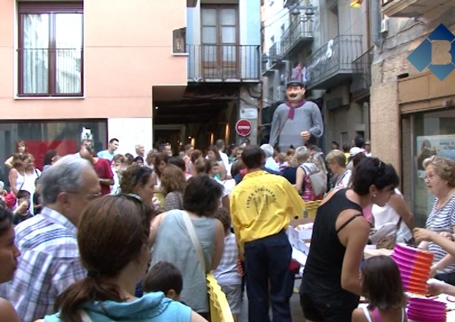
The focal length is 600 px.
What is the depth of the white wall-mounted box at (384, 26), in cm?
1221.1
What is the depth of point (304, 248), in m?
6.473
